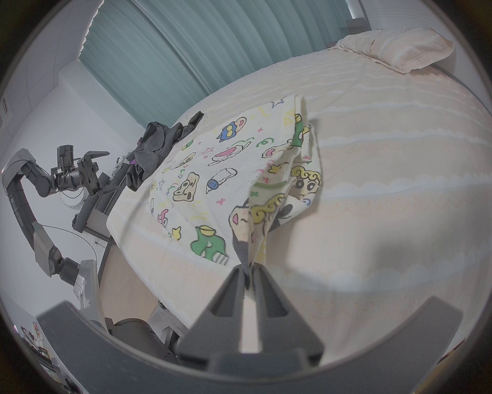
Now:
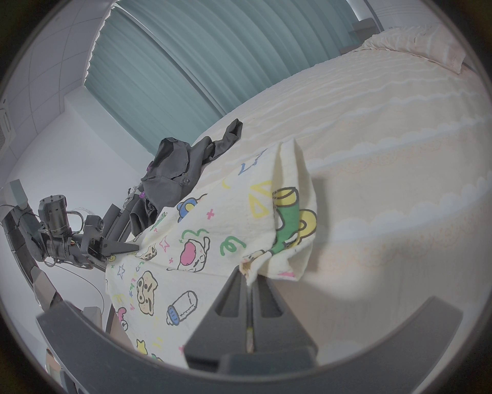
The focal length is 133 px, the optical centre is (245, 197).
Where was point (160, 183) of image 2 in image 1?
[146, 154]
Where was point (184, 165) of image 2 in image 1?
[161, 142]
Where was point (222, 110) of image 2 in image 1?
[208, 89]
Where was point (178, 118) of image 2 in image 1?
[168, 94]
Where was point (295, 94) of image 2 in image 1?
[241, 94]
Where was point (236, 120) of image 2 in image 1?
[199, 112]
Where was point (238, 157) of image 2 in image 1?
[188, 141]
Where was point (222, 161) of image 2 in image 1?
[182, 142]
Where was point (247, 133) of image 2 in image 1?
[200, 124]
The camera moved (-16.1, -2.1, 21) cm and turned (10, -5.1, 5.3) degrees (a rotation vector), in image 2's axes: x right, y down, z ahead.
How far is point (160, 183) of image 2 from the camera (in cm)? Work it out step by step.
Match in image 1: (146, 154)
Lens distortion: too large to triangulate
Depth ≈ 32.6 cm
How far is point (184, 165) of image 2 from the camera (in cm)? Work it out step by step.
Match in image 1: (161, 142)
Lens distortion: too large to triangulate
Depth ≈ 34.1 cm
